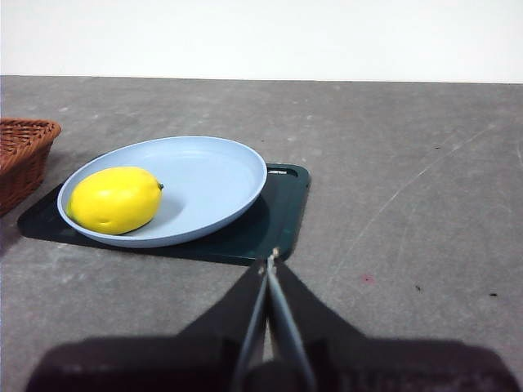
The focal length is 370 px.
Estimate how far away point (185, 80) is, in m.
0.758
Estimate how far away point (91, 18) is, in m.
0.745
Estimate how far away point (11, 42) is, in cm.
80.1
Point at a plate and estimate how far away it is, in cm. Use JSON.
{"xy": [213, 177], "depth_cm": 40.0}
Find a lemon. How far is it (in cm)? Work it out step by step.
Location: (115, 200)
Endpoints: (114, 167), (114, 233)
Apparent size = 233 - 167 = 66 px
True size ≈ 5.7 cm
Depth = focal length * true size / apparent size = 370 * 5.7 / 66 = 32.0 cm
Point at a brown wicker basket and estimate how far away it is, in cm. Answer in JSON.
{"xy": [17, 135], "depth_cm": 42.5}
